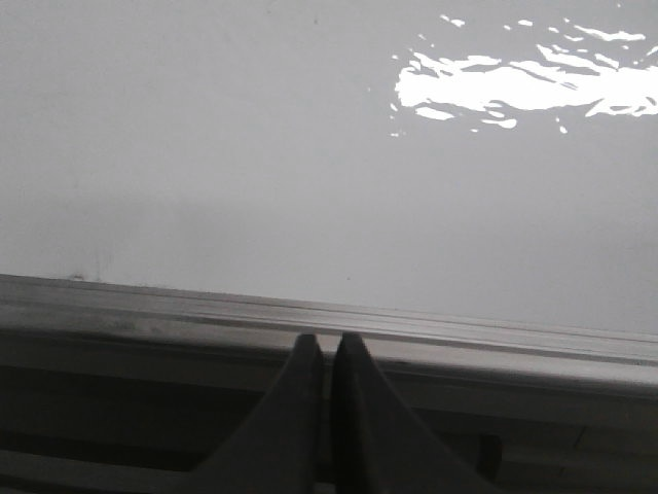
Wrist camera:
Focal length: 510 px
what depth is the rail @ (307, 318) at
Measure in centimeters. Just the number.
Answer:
18.4
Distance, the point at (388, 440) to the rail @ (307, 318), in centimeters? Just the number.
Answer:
11.2
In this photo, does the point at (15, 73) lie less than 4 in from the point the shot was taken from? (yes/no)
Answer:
no
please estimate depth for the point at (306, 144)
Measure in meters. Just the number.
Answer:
0.198
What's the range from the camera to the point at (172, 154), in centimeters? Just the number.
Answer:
20.0
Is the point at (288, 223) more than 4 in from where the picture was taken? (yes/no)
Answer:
yes
